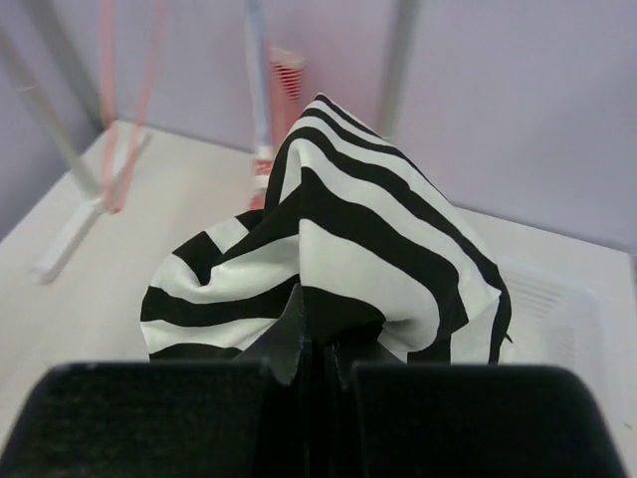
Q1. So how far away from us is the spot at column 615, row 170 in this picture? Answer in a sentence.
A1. The spot at column 615, row 170 lies at roughly 0.604 metres from the camera.

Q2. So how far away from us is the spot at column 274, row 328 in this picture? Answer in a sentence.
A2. The spot at column 274, row 328 lies at roughly 0.100 metres from the camera.

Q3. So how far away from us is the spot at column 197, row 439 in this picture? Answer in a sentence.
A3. The spot at column 197, row 439 lies at roughly 0.030 metres from the camera.

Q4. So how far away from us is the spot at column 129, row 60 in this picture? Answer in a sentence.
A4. The spot at column 129, row 60 lies at roughly 0.724 metres from the camera.

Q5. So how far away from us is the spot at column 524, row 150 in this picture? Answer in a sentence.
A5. The spot at column 524, row 150 lies at roughly 0.626 metres from the camera.

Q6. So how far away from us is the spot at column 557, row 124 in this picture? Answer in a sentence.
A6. The spot at column 557, row 124 lies at roughly 0.573 metres from the camera.

